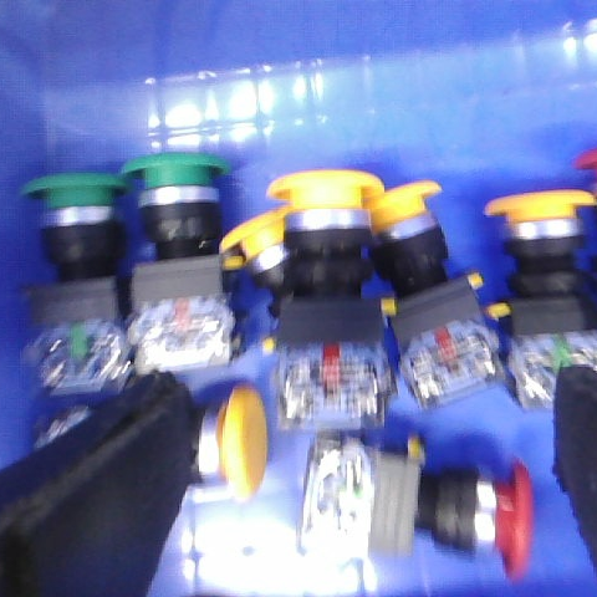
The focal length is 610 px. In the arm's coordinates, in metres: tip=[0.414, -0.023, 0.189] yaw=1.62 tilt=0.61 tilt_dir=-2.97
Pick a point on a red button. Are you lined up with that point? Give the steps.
Red button: at (464, 503)
Spot straight below the gripper: (377, 438)
Error right in the image ≈ 0.030 m
Error up in the image ≈ -0.021 m
Image right, in the arm's axes = (cos(yaw), sin(yaw)) = (cos(1.62), sin(1.62)) = (-0.049, 0.999)
Image up, in the arm's axes = (-sin(yaw), cos(yaw)) = (-0.999, -0.049)
Move = error right × image right + error up × image up = 0.030 × (-0.049, 0.999) + (-0.021) × (-0.999, -0.049) = (0.020, 0.031) m
Target = tip + move = (0.414, -0.023) + (0.020, 0.031) = (0.434, 0.008) m
Distance to move = √(0.020² + 0.031²) = 0.037 m
Lined up (within 0.02 m)? 0.037 ≥ 0.02, so no
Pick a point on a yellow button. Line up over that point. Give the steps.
Yellow button: at (235, 442)
Spot straight below the gripper: (377, 438)
Error right in the image ≈ -0.047 m
Error up in the image ≈ -0.003 m
Image right, in the arm's axes = (cos(yaw), sin(yaw)) = (cos(1.62), sin(1.62)) = (-0.049, 0.999)
Image up, in the arm's axes = (-sin(yaw), cos(yaw)) = (-0.999, -0.049)
Move = error right × image right + error up × image up = -0.047 × (-0.049, 0.999) + (-0.003) × (-0.999, -0.049) = (0.005, -0.047) m
Target = tip + move = (0.414, -0.023) + (0.005, -0.047) = (0.419, -0.070) m
Distance to move = √(0.005² + (-0.047)²) = 0.047 m
Lined up before the move (within 0.02 m)? 0.047 ≥ 0.02, so no
